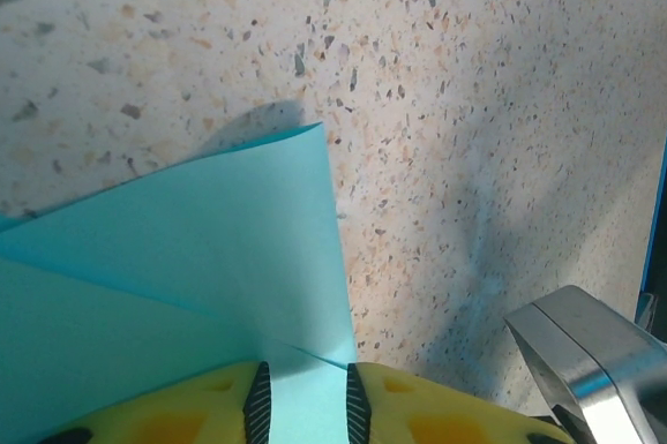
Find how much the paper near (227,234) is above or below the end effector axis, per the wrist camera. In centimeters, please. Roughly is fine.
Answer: 3 up
